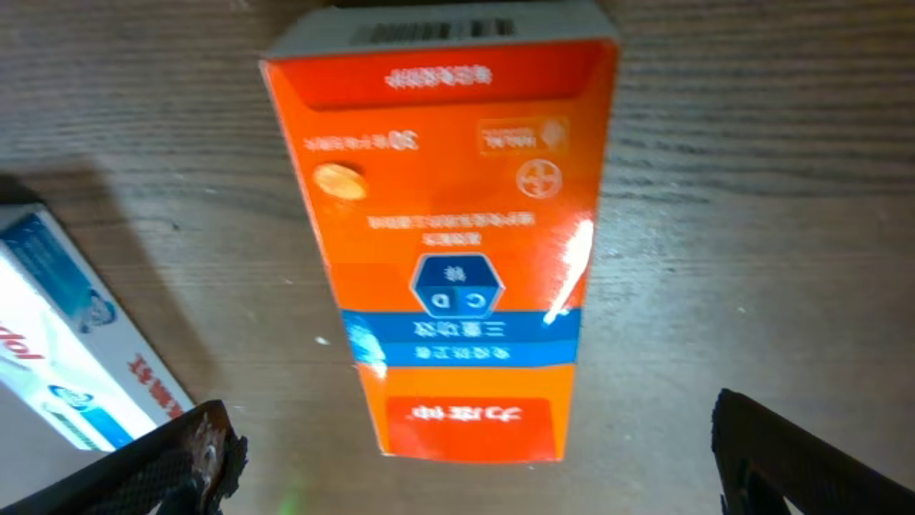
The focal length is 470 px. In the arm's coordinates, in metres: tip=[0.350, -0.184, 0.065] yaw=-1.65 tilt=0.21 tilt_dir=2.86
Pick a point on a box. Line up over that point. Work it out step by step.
Box: at (443, 99)
Where the gripper would land: (458, 312)
Error right in the image ≈ -0.003 m
Error up in the image ≈ 0.056 m
Image right, in the arm's axes = (cos(yaw), sin(yaw)) = (cos(-1.65), sin(-1.65)) = (-0.079, -0.997)
Image up, in the arm's axes = (-sin(yaw), cos(yaw)) = (0.997, -0.079)
Move = error right · image right + error up · image up = -0.003 · (-0.079, -0.997) + 0.056 · (0.997, -0.079) = (0.056, -0.001) m
Goal = tip + move = (0.350, -0.184) + (0.056, -0.001) = (0.406, -0.185) m
Length of the move = √(0.056² + (-0.001)²) = 0.056 m
Lined up to begin with (within 0.02 m)? 0.056 ≥ 0.02, so no
